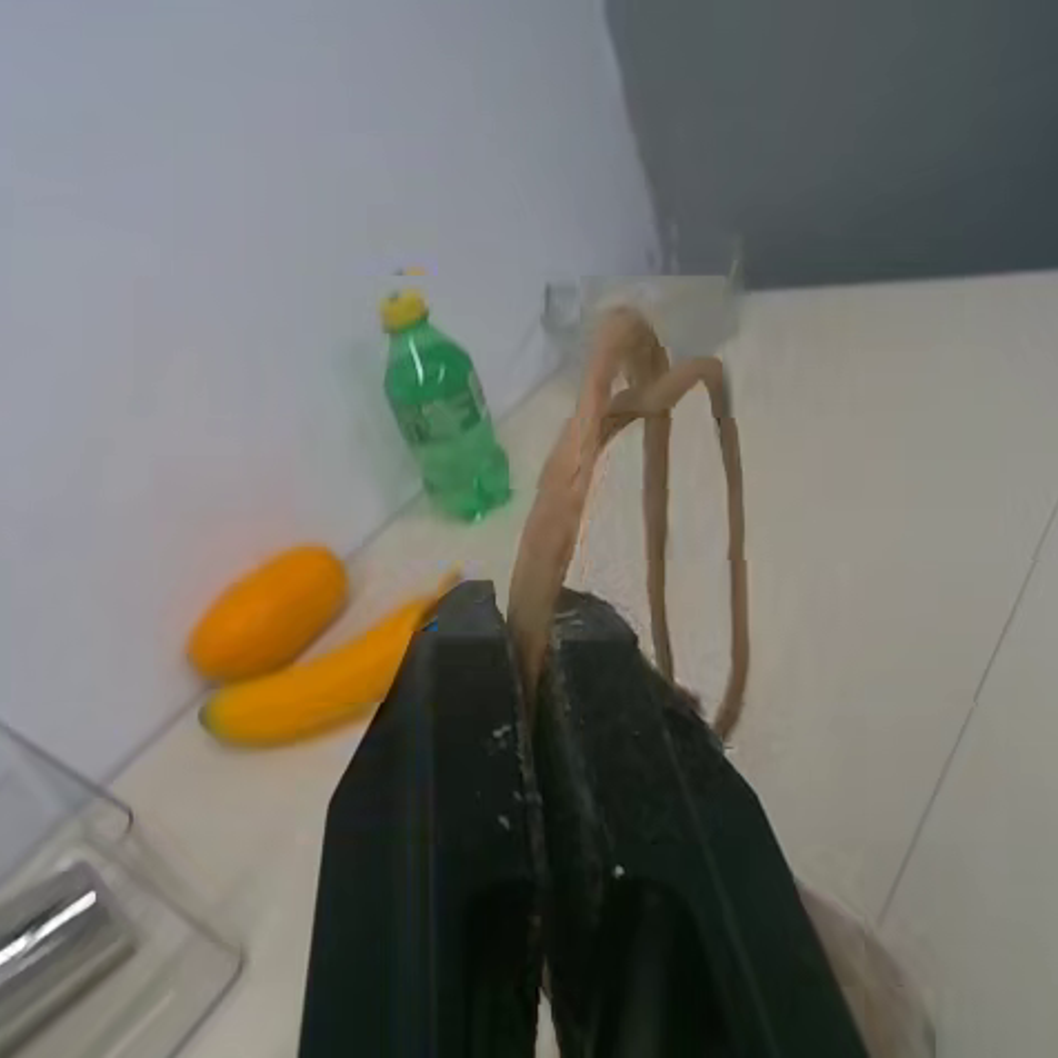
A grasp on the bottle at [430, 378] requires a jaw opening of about 59mm.
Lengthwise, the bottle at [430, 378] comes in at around 163mm.
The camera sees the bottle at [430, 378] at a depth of 557mm.
